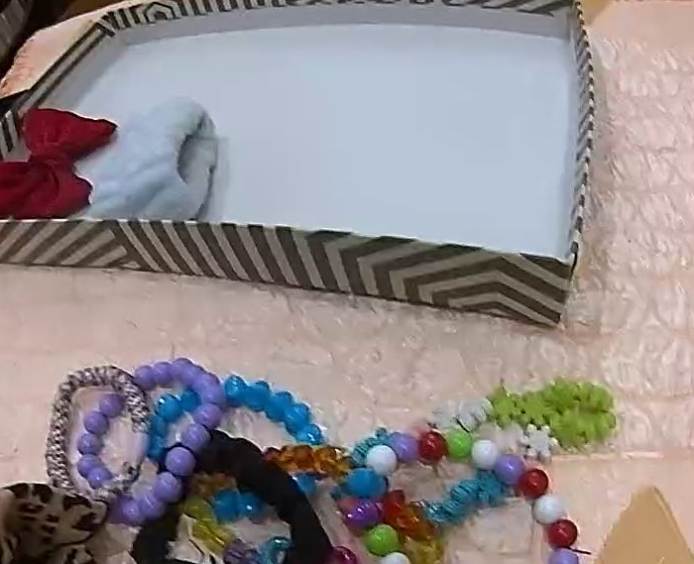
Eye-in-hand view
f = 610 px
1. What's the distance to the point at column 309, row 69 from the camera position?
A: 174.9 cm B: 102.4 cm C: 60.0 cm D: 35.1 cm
D: 35.1 cm
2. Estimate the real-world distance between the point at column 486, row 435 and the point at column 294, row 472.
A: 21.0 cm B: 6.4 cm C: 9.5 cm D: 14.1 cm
B: 6.4 cm
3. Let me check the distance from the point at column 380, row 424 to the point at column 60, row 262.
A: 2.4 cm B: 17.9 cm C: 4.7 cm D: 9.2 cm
B: 17.9 cm
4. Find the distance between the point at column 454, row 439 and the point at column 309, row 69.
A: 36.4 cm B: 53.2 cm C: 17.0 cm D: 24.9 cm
D: 24.9 cm
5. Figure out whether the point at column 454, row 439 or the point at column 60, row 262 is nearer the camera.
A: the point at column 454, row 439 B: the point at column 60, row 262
A: the point at column 454, row 439
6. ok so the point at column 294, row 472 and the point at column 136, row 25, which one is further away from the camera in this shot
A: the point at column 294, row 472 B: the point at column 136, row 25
B: the point at column 136, row 25
